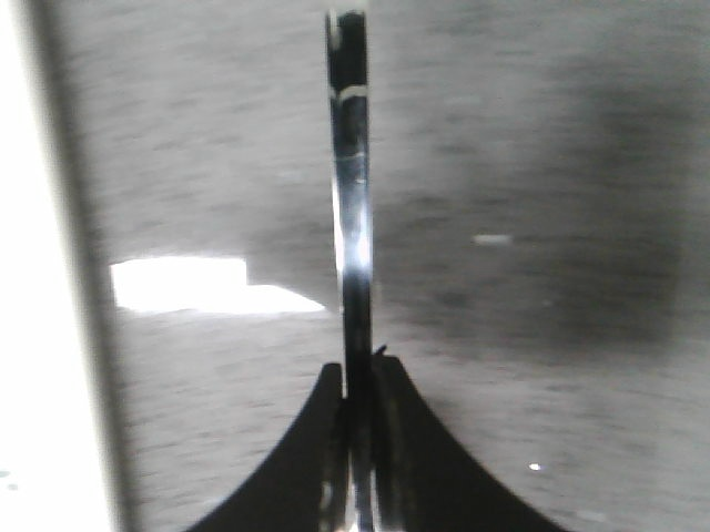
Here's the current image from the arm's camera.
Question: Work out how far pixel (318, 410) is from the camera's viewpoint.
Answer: Estimated at 9.1 cm.

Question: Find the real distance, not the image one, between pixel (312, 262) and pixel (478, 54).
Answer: Around 7.5 cm, point to point.

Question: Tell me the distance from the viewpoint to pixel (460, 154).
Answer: About 15.4 cm.

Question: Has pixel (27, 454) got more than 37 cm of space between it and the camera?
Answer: No.

